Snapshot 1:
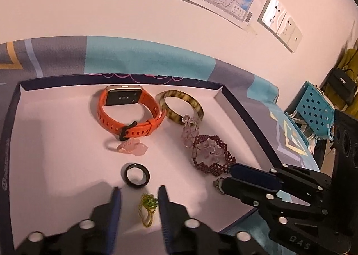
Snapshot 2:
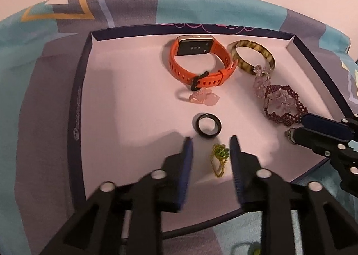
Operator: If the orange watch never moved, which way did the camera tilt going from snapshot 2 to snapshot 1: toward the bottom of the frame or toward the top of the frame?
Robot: toward the top of the frame
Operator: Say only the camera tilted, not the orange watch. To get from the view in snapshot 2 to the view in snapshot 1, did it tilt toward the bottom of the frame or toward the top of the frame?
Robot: toward the top of the frame
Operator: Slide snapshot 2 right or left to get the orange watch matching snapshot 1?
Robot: left
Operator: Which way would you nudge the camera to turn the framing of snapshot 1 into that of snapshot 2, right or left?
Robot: left
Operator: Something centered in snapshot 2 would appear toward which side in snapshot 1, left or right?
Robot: left
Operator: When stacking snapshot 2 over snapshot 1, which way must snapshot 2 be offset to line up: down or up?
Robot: down
